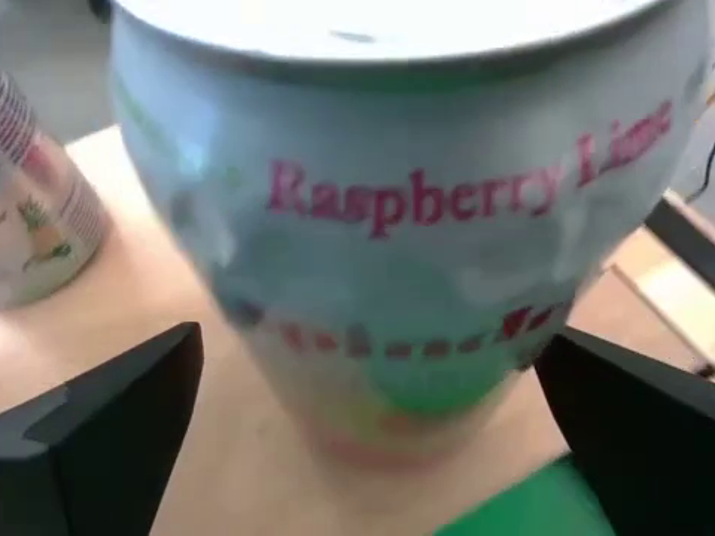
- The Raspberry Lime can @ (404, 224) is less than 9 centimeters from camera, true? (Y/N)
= Y.
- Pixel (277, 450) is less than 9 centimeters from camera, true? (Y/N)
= N.
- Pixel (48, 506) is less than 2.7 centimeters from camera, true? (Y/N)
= N.
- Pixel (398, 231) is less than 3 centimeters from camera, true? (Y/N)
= N.
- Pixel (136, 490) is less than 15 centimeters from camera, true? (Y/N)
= Y.
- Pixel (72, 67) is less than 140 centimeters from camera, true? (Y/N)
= N.
